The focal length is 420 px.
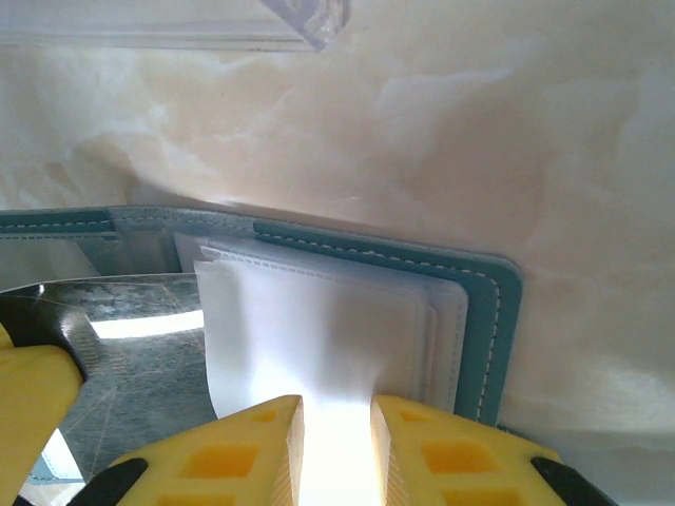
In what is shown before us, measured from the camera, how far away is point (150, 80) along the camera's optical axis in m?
0.094

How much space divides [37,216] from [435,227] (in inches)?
3.39

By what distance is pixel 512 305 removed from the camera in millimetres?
78

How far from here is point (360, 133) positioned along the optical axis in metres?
0.077

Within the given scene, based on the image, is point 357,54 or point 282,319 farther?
point 282,319

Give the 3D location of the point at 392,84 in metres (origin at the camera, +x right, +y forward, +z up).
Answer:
(0.009, 0.071, 0.030)

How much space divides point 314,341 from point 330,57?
2.24 inches

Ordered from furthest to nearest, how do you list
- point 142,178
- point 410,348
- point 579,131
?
point 142,178 → point 410,348 → point 579,131

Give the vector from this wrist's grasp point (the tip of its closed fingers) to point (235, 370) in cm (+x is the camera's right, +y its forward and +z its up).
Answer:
(-2.6, 1.1, 0.7)

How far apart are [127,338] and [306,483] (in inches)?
2.44

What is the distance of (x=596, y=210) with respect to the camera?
2.57 inches

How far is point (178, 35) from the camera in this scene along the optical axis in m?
0.085

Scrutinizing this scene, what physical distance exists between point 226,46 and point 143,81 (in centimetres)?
2.6

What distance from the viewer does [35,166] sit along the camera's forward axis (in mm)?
128

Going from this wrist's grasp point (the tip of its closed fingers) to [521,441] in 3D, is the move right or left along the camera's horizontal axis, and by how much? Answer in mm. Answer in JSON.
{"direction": "right", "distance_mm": 30}

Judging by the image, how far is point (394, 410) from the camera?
0.262 feet

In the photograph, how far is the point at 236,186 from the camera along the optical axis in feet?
0.314

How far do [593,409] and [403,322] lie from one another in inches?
1.61

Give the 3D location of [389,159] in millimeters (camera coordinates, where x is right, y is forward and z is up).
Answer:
(10, 77, 18)

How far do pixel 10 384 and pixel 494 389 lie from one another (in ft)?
0.334

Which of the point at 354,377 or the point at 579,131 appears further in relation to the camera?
the point at 354,377

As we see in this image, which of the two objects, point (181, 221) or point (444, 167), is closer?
point (444, 167)

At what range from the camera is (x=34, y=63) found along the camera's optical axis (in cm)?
10.8

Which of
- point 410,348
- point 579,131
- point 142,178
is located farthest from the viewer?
point 142,178

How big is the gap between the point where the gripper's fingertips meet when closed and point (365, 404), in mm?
6

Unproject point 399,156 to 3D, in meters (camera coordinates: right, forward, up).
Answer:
(0.011, 0.076, 0.018)

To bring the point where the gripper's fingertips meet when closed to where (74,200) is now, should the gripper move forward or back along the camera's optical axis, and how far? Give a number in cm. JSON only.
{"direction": "forward", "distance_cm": 3.3}
